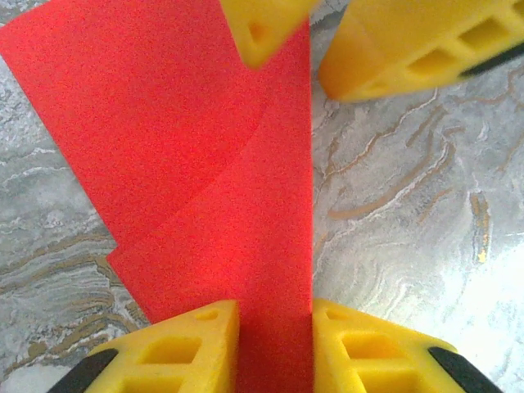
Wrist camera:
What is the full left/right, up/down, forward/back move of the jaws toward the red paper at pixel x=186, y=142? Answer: left by 0.030 m; up by 0.040 m; forward by 0.042 m
